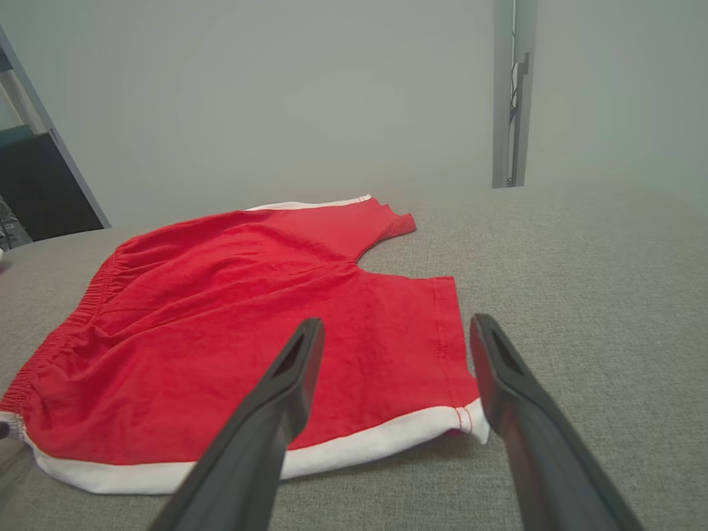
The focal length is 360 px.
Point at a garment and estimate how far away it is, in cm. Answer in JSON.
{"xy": [237, 332], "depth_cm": 26.8}
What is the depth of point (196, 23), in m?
0.644
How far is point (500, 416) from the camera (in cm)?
8.2
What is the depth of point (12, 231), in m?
1.268
